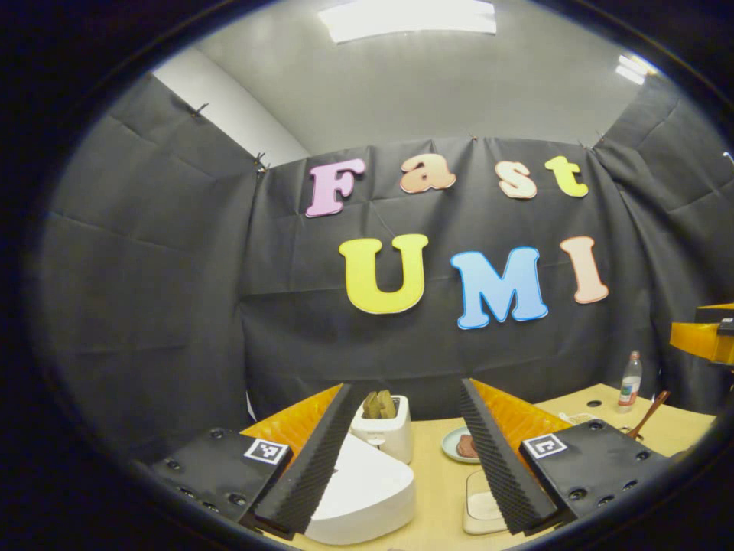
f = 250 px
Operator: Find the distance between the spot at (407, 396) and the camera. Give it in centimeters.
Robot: 75.1 cm, roughly.
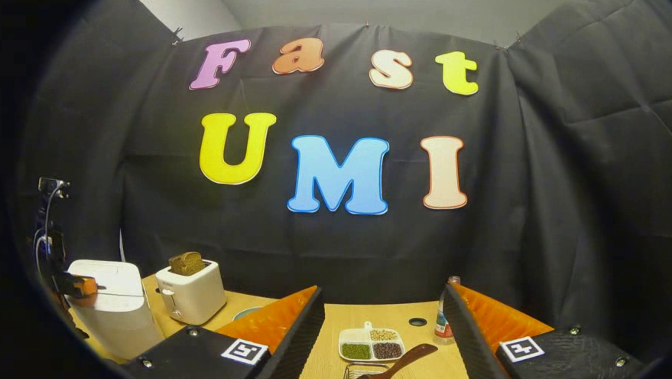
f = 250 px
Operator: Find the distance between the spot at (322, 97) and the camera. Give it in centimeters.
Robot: 92.6 cm, roughly.
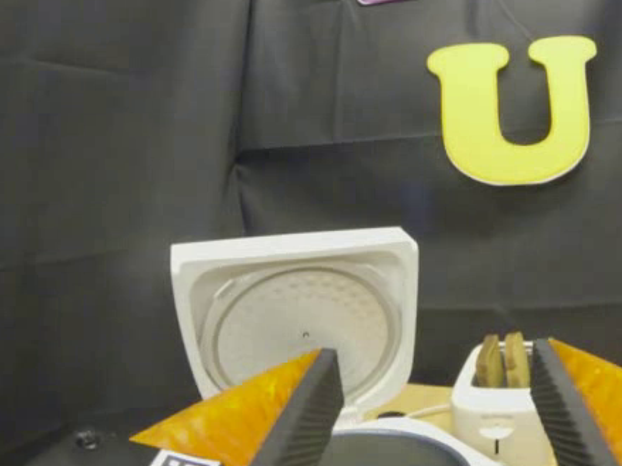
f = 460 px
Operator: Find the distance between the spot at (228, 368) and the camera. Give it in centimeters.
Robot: 42.6 cm, roughly.
